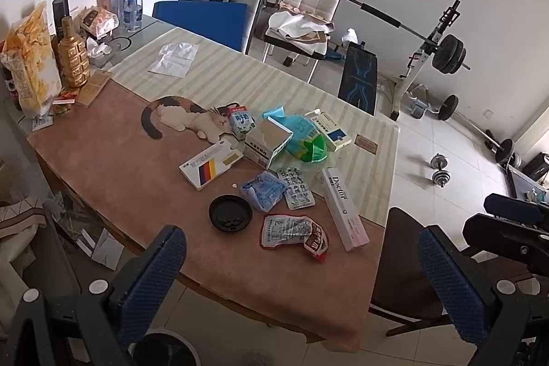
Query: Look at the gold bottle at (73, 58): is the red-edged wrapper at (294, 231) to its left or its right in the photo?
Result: right
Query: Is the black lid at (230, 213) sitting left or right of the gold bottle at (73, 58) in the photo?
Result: right
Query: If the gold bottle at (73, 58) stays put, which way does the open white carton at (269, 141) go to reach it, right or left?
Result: left
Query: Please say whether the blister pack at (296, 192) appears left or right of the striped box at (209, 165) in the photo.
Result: right
